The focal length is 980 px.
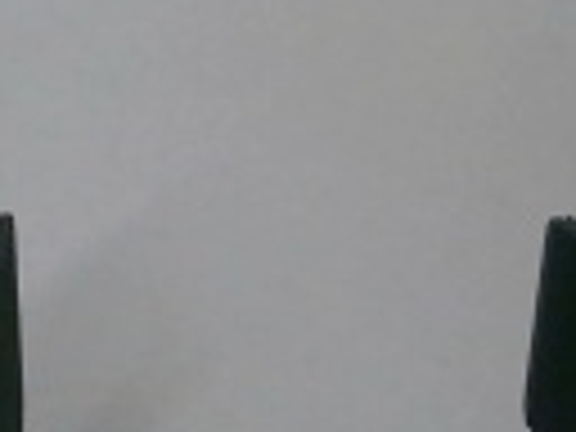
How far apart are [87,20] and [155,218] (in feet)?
0.158

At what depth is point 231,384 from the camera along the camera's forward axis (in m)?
0.164

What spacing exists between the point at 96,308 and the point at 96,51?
0.059 metres

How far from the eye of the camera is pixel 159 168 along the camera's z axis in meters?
0.185

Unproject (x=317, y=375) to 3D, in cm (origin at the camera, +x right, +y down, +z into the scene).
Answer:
(0.5, 2.8, 17.3)

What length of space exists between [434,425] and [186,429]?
1.90 inches

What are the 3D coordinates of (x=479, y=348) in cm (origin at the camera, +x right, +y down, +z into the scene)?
(3.7, 2.6, 19.4)

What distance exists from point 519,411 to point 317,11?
0.102 metres

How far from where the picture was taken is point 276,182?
0.196 metres

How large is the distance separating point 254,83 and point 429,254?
51 millimetres

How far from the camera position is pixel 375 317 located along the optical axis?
18.7cm

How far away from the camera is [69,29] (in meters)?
0.195

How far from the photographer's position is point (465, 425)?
18.1 centimetres

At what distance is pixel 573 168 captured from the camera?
0.239 metres

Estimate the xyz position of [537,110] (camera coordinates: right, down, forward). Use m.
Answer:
(0.059, -0.025, 0.246)

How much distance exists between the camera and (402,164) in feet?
0.703

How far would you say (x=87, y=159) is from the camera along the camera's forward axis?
17.8 centimetres
